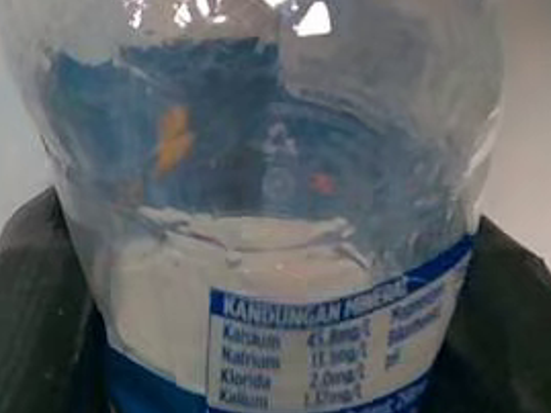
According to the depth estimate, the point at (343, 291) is 64 millimeters from the camera.
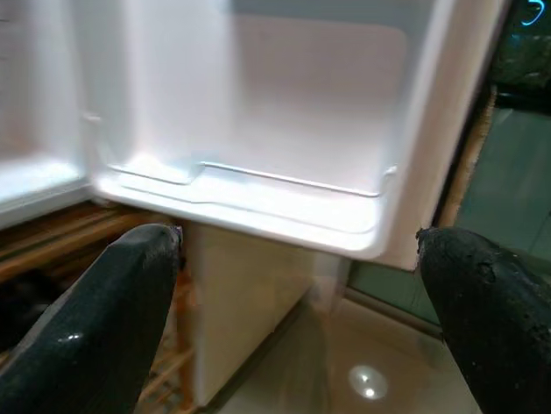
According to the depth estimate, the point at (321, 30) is 303 millimeters from the camera.
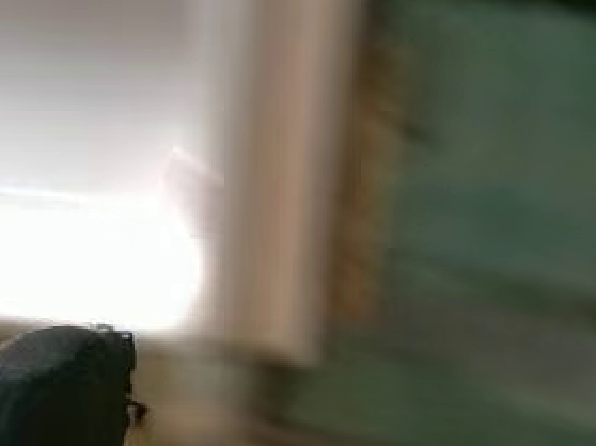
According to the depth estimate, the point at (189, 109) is 357 millimeters from the camera.
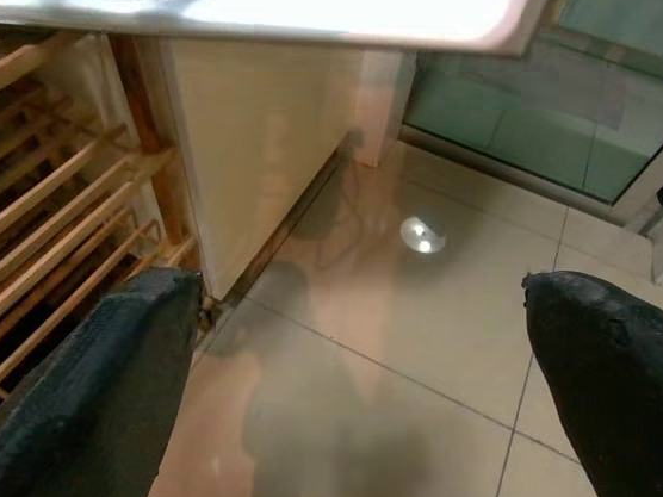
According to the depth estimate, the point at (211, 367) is 841 millimeters from the camera.
